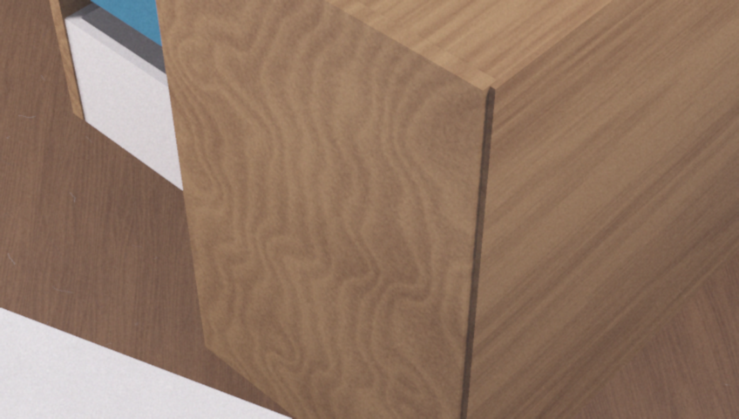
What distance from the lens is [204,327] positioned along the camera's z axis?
102.1cm

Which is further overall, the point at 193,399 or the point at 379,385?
the point at 379,385

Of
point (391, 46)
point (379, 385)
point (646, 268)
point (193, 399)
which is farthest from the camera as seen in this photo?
point (646, 268)

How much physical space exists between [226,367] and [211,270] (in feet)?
0.348

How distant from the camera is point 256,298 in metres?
0.927

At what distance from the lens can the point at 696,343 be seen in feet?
3.416

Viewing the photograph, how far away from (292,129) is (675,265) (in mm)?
367

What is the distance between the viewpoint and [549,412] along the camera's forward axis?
941 mm

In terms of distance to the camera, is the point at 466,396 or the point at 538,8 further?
the point at 466,396

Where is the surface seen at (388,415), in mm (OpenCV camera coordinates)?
(13, 138, 883)

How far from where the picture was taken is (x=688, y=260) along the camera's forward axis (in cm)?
101.5

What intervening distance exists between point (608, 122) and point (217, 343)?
397 millimetres

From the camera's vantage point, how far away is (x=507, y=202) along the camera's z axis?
27.77 inches

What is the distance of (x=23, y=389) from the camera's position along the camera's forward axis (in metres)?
0.723

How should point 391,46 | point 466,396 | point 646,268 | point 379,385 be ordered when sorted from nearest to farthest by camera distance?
point 391,46 < point 466,396 < point 379,385 < point 646,268

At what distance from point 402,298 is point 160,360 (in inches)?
12.26

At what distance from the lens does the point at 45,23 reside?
1.328m

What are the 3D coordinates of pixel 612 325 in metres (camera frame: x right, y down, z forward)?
(0.175, 0.083, 0.950)

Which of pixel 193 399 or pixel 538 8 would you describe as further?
pixel 193 399

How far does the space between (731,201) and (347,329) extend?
0.348 metres

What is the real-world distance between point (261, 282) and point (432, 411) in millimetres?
156

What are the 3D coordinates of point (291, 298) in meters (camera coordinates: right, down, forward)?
(-0.053, 0.060, 0.889)

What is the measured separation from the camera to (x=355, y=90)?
27.69 inches
